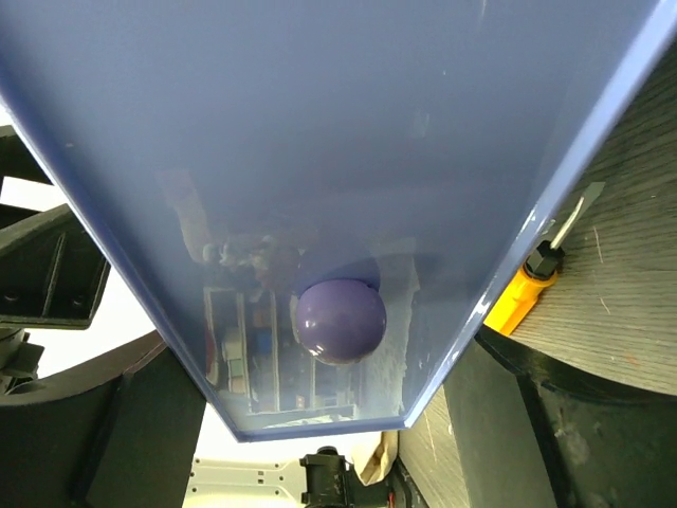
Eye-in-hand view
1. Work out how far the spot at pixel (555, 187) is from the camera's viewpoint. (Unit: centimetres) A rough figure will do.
approximately 7 cm
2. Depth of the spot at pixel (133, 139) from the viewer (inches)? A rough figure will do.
approximately 2 in
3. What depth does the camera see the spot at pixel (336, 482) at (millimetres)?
approximately 589 mm
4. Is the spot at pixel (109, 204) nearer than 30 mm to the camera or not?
no
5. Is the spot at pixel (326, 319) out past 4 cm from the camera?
yes
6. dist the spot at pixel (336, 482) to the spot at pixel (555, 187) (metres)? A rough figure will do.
approximately 0.62 m
